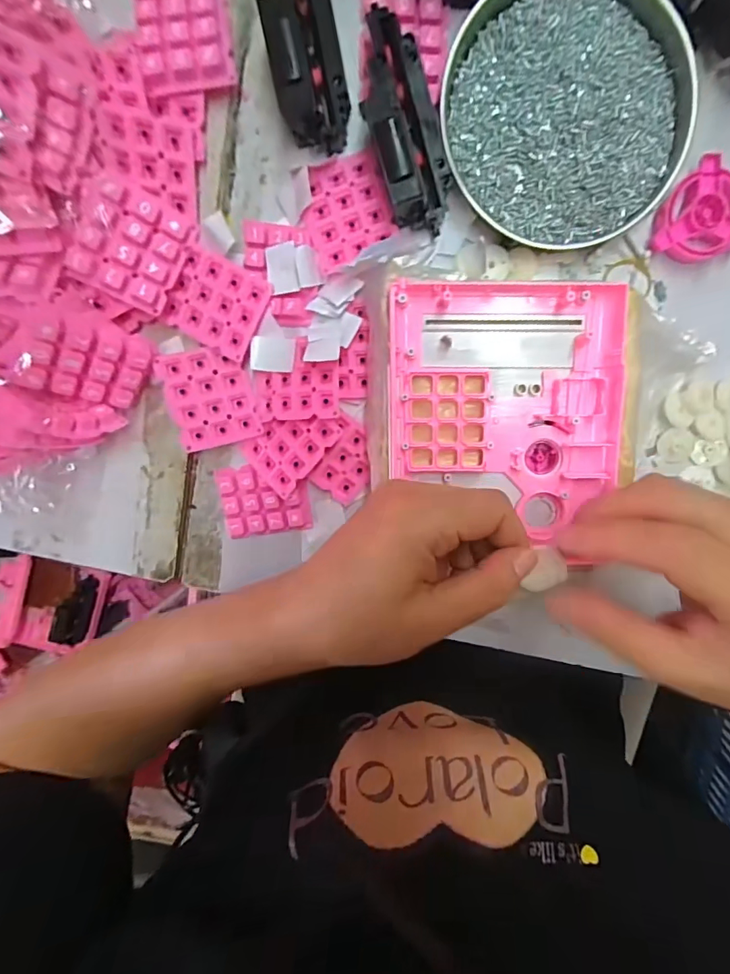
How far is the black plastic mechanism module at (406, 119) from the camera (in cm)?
24.4
